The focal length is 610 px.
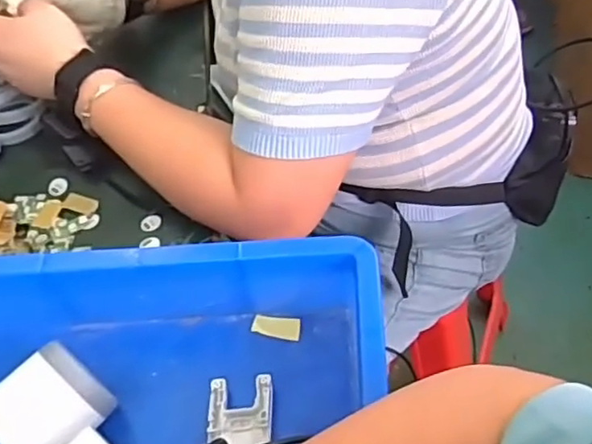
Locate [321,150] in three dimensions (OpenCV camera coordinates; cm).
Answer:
(2.1, -5.6, 46.7)

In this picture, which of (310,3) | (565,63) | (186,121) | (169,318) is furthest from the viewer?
(565,63)

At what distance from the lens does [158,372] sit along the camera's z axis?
17.65 inches

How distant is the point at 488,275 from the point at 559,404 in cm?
47.1

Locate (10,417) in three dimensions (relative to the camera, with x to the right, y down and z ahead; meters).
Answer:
(-0.157, 0.108, 0.391)

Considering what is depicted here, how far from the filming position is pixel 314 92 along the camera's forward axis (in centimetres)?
44.2

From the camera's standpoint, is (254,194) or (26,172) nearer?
(254,194)

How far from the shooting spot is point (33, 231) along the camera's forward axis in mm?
571

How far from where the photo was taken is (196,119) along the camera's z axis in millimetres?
527

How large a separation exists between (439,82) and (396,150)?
84 mm

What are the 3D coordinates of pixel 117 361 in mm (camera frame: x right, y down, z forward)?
(-118, 93, 456)

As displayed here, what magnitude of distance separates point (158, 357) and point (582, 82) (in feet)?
3.148

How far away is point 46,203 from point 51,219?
0.068ft

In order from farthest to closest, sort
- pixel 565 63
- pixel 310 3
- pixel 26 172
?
1. pixel 565 63
2. pixel 26 172
3. pixel 310 3

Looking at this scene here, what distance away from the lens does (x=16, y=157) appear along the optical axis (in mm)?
644

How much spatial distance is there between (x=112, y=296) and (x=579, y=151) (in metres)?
1.165

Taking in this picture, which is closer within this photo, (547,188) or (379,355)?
(379,355)

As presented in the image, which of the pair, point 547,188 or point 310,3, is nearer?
point 310,3

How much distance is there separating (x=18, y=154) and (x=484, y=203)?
18.69 inches

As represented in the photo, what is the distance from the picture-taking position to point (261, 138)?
0.470 meters

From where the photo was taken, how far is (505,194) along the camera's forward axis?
64.6 cm

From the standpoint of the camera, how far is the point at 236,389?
0.435 metres

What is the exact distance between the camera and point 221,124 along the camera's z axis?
51.8 cm
